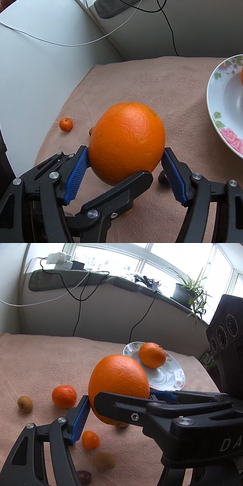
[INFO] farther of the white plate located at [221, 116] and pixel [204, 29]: pixel [204, 29]
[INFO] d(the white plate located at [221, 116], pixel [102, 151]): 14.4 cm
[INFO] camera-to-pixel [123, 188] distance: 7.8 cm
